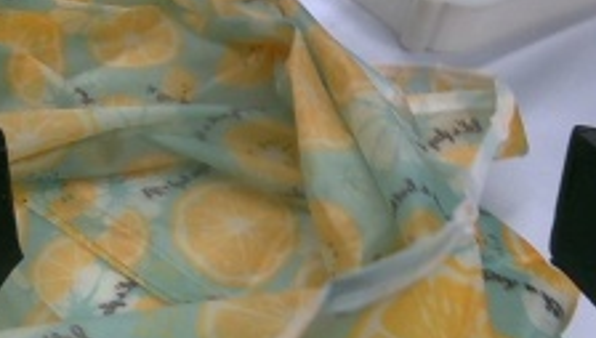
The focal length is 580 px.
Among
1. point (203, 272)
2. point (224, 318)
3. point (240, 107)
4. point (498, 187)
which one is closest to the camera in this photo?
point (224, 318)

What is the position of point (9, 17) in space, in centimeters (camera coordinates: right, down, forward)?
(-11.7, -6.1, 21.8)

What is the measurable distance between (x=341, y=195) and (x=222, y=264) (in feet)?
0.186

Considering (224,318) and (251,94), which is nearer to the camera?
(224,318)

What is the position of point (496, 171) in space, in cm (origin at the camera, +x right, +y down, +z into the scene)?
(9.3, 0.0, 28.9)

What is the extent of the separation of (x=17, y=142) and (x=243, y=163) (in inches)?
3.51

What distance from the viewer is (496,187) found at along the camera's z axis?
0.282 metres

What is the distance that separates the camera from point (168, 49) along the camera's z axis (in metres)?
0.270

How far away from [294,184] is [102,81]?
9.9 centimetres

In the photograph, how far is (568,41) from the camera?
1.259 ft

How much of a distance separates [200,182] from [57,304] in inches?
3.00

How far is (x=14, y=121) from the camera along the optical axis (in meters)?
0.209

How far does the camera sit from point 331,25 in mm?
353

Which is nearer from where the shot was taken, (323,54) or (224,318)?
(224,318)

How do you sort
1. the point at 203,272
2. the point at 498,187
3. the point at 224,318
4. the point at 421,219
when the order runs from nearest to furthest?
the point at 224,318 < the point at 421,219 < the point at 203,272 < the point at 498,187

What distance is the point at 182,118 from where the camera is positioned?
0.234 metres

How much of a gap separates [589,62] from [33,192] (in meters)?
0.328

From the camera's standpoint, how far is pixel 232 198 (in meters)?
0.241

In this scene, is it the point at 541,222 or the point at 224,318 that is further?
the point at 541,222

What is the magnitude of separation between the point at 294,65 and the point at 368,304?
114 mm

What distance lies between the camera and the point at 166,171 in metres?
0.245

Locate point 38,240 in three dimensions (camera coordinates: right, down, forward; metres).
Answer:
(-0.097, 0.027, 0.209)

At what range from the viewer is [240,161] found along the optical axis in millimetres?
239
